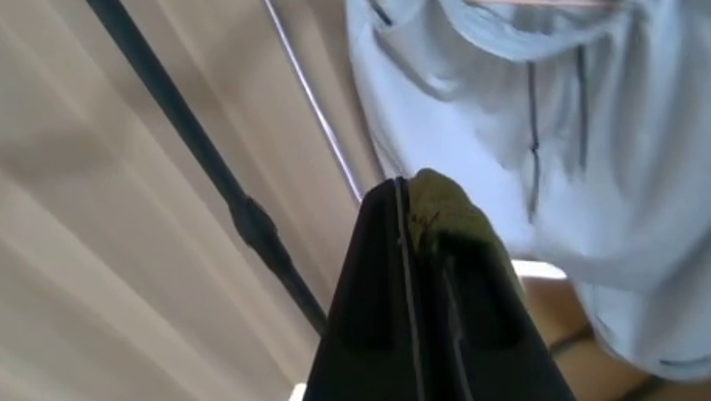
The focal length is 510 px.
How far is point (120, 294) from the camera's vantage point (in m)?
0.745

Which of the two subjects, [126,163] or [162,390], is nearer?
[126,163]

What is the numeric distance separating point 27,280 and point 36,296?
32 mm

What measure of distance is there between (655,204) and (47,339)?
808mm

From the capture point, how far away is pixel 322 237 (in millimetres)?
822

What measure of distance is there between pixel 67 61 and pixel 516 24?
44.4 centimetres

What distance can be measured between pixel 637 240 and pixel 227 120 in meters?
0.485

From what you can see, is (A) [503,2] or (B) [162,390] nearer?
(A) [503,2]

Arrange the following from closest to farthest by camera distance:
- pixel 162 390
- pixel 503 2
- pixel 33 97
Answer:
pixel 503 2 → pixel 33 97 → pixel 162 390

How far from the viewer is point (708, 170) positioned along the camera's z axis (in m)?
0.410

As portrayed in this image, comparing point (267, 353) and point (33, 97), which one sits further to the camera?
point (267, 353)

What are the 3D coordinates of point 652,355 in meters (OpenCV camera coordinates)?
(0.432, 0.224, 0.709)

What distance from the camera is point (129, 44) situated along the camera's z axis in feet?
1.202

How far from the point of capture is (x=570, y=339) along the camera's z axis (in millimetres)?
1086

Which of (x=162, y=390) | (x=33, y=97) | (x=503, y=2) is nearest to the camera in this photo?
(x=503, y=2)

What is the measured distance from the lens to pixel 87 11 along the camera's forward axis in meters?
0.517

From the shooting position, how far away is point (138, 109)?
0.590m

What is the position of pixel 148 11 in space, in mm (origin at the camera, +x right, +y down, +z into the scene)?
(-214, -196, 537)

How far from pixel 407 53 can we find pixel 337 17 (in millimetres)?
166

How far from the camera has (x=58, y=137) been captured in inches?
22.70

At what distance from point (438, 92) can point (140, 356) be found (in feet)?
2.183

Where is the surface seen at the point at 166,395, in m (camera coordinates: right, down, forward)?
(-0.348, 0.361, 0.934)

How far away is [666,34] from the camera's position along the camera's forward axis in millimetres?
340
